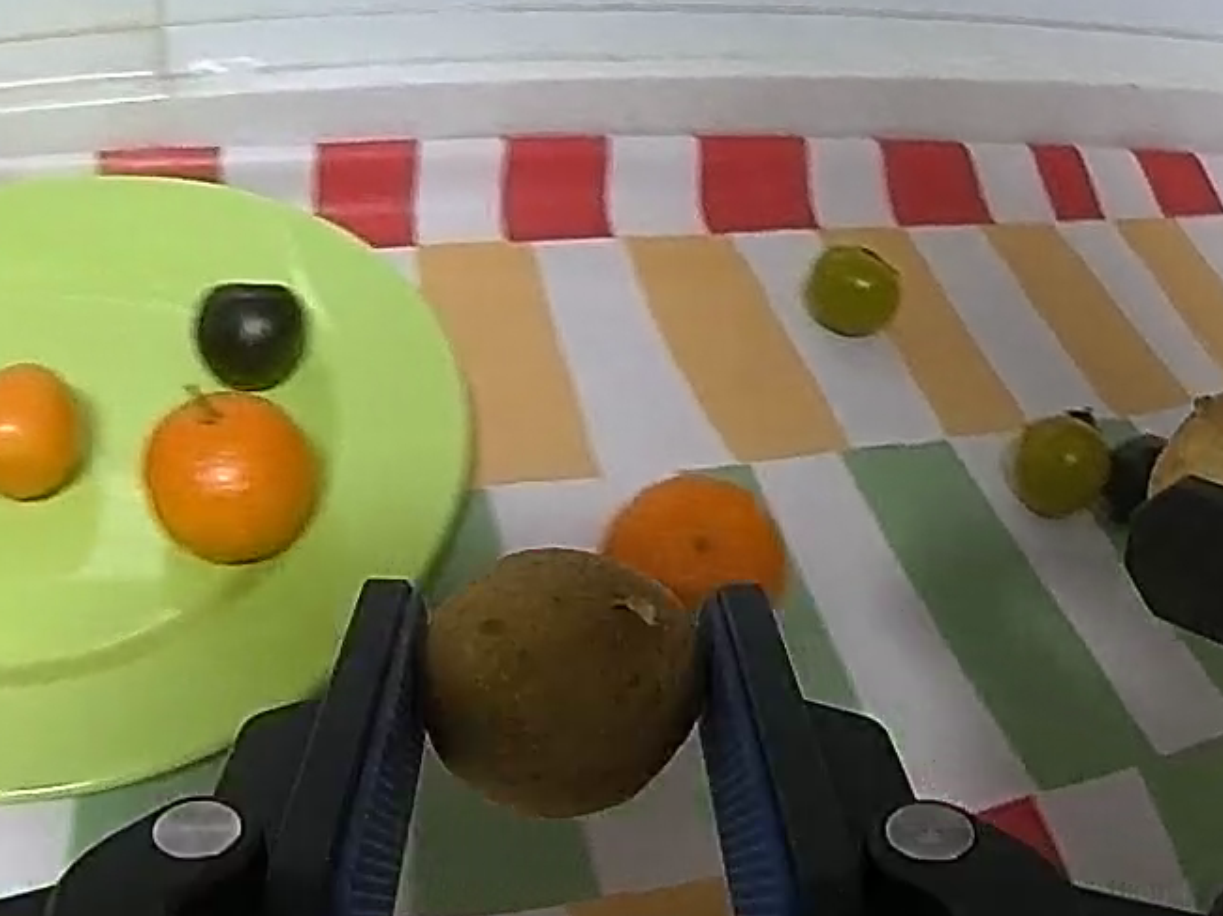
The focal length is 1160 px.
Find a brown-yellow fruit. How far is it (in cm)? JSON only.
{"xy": [557, 670], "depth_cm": 10.2}
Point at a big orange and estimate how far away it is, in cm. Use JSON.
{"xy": [693, 535], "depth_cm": 24.2}
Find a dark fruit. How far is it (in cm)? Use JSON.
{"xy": [254, 330], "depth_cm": 29.2}
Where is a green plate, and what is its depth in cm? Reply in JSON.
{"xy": [46, 644], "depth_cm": 23.2}
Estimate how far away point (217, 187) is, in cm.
35.1
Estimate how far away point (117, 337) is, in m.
0.313
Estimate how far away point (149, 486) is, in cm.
24.4
